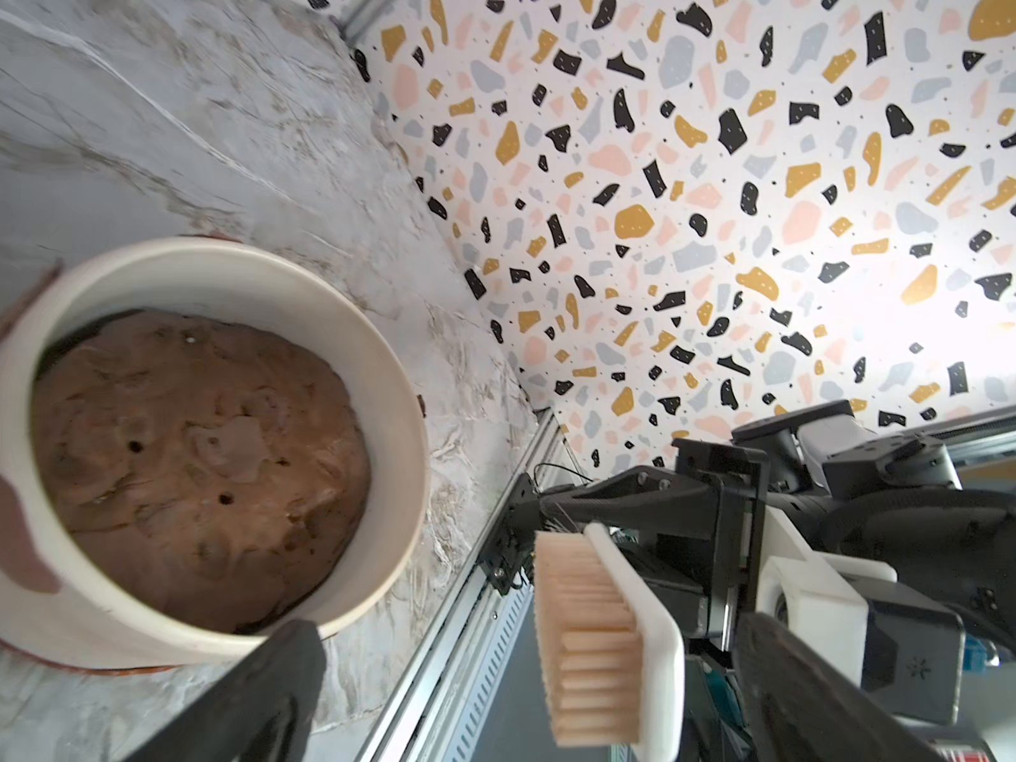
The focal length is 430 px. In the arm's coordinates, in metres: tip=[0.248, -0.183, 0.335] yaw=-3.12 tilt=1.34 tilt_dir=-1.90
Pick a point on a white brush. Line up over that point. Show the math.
White brush: at (588, 634)
Where the gripper would land: (52, 719)
Error right in the image ≈ 0.013 m
Error up in the image ≈ 0.002 m
Image right, in the arm's axes = (cos(yaw), sin(yaw)) = (cos(-3.12), sin(-3.12)) = (-1.000, -0.022)
Image up, in the arm's axes = (-sin(yaw), cos(yaw)) = (0.022, -1.000)
Move = error right * image right + error up * image up = 0.013 * (-1.000, -0.022) + 0.002 * (0.022, -1.000) = (-0.013, -0.002) m
Target = tip + move = (0.248, -0.183) + (-0.013, -0.002) = (0.235, -0.185) m
Distance to move = sqrt((-0.013)^2 + (-0.002)^2) = 0.013 m
Lined up to begin with (within 0.02 m)? 0.013 < 0.02, so yes
